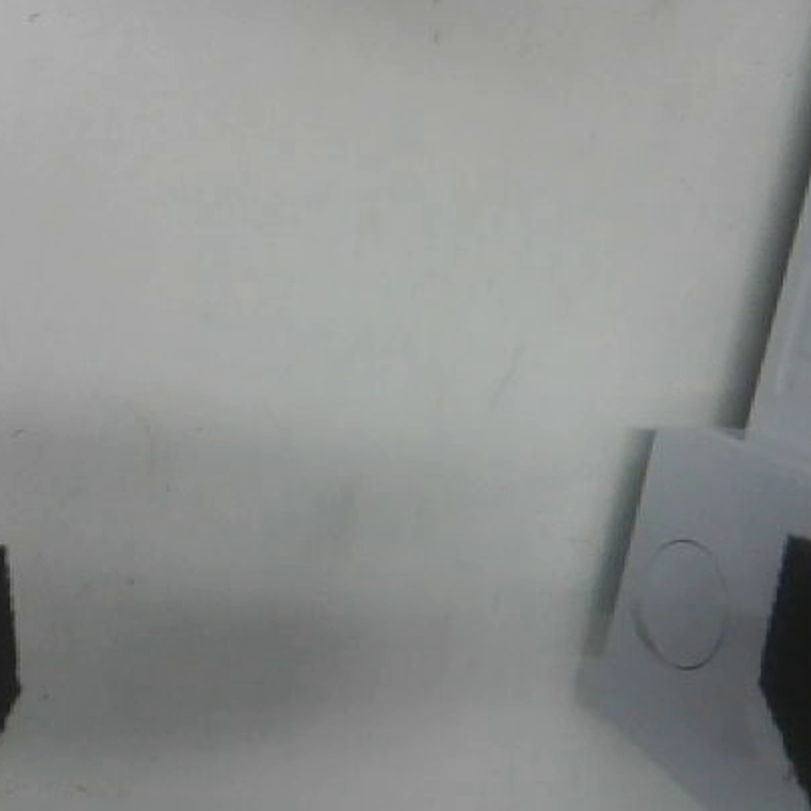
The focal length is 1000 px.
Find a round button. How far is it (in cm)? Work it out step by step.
Position in the image: (683, 595)
Endpoints: (681, 543), (681, 667)
Span in pixels = 667 - 543 = 124 px
Actual span ≈ 3.5 cm
Distance = focal length · actual span / span in pixels = 1000 · 3.5 / 124 = 28.2 cm
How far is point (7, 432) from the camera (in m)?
0.254
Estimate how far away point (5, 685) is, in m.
0.117
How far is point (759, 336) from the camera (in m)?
0.333
